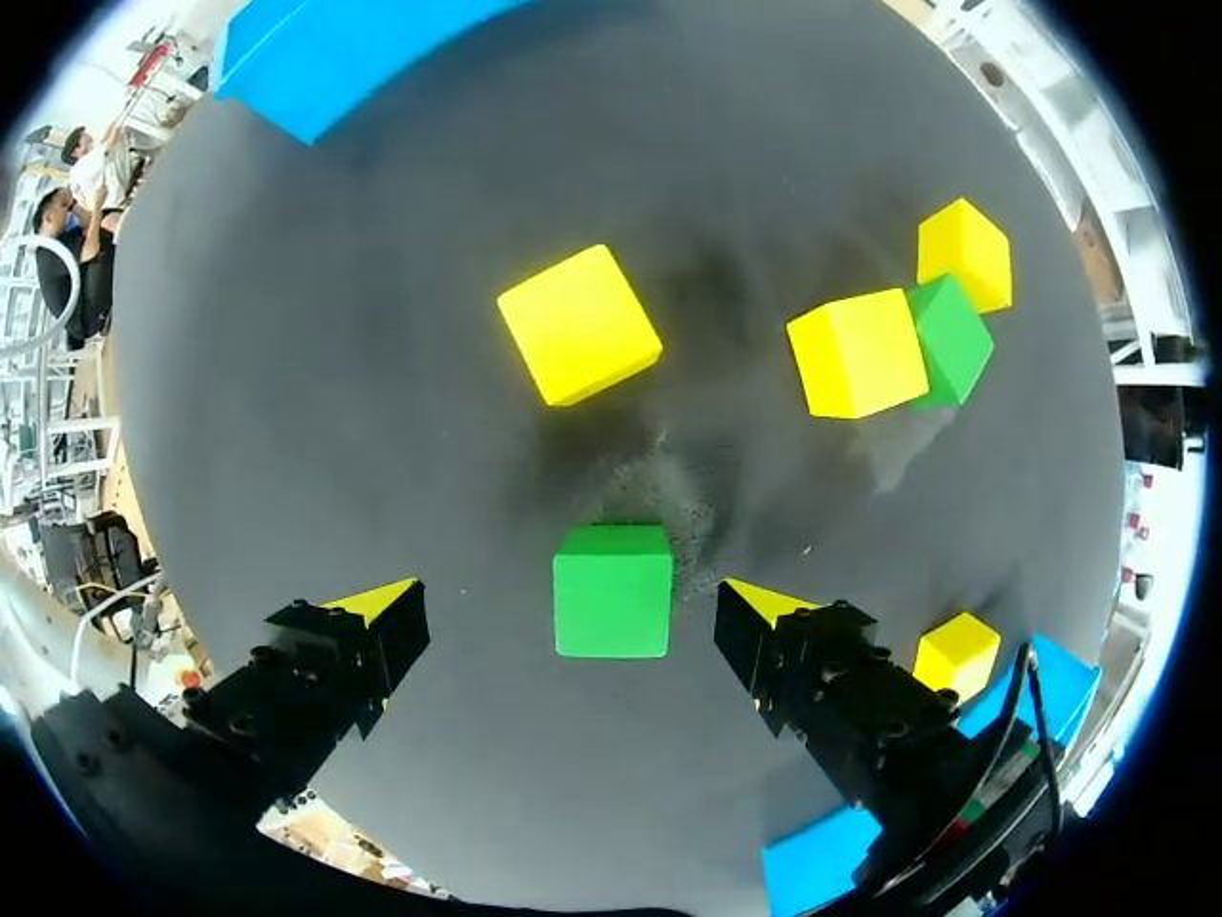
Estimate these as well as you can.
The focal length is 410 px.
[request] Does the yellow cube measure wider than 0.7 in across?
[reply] yes
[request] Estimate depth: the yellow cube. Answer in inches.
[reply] 3.5
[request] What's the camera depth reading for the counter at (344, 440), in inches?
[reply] 5.2
